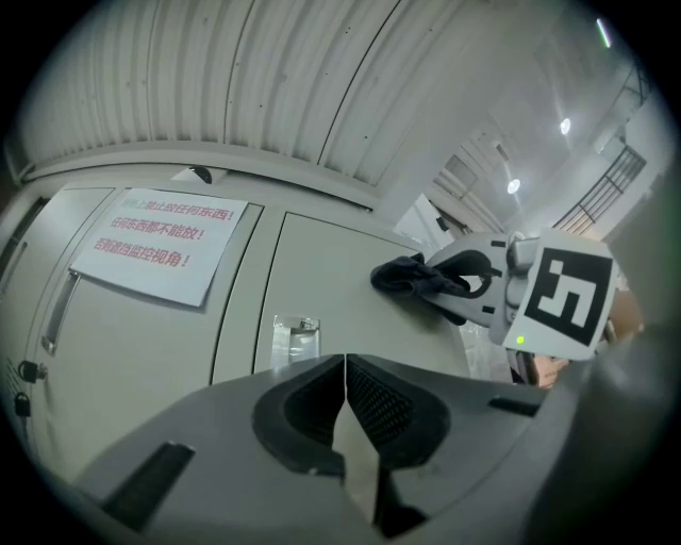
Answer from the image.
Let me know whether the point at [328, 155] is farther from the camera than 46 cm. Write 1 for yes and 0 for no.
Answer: 1
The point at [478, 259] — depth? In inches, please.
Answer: 5.5 in
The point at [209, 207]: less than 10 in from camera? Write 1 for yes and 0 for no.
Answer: 1
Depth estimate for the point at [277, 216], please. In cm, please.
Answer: 19.8 cm
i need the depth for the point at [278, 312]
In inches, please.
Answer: 5.4 in
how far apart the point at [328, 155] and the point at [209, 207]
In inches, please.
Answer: 45.1 in
